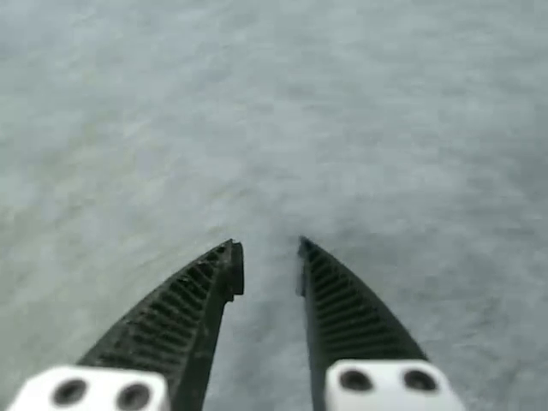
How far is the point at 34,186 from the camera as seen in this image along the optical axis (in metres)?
0.165

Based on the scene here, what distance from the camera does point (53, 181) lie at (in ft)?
0.537

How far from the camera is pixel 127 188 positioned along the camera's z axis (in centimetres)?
15.9

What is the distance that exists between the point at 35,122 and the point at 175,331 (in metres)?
0.126

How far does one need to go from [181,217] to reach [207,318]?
0.065 meters

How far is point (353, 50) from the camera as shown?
15.7 centimetres

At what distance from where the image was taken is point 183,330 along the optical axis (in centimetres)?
9.2

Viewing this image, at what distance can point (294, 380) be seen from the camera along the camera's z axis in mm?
150

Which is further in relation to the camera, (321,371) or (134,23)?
(134,23)

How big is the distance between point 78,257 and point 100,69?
0.256 feet

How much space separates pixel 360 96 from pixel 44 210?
0.455 ft

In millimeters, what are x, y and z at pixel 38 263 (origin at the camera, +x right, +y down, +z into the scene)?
(-95, 26, 160)

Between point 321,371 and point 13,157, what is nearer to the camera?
point 321,371

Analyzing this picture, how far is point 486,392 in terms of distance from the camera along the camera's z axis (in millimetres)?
147

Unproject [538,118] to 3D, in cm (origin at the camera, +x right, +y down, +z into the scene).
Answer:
(10.8, -3.2, 15.6)

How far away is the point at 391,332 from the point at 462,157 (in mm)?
93

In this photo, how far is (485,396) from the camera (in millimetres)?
147

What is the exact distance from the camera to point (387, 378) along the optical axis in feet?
0.247

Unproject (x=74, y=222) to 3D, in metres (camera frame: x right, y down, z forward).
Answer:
(-0.080, 0.009, 0.161)

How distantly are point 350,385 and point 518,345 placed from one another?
108mm

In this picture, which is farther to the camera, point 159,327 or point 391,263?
point 391,263
